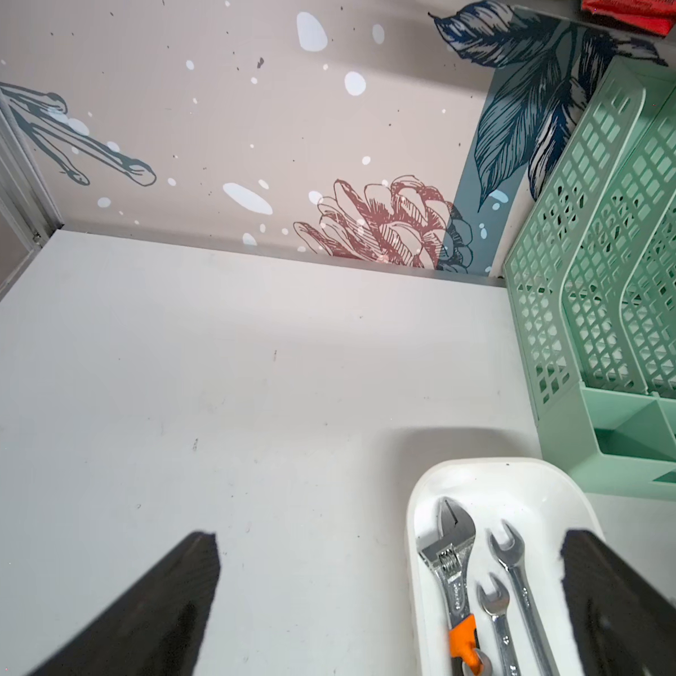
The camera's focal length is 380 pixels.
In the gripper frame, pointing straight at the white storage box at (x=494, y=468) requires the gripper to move down.
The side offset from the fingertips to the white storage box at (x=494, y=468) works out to 9 cm right.
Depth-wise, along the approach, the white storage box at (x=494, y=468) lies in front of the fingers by 19 cm.
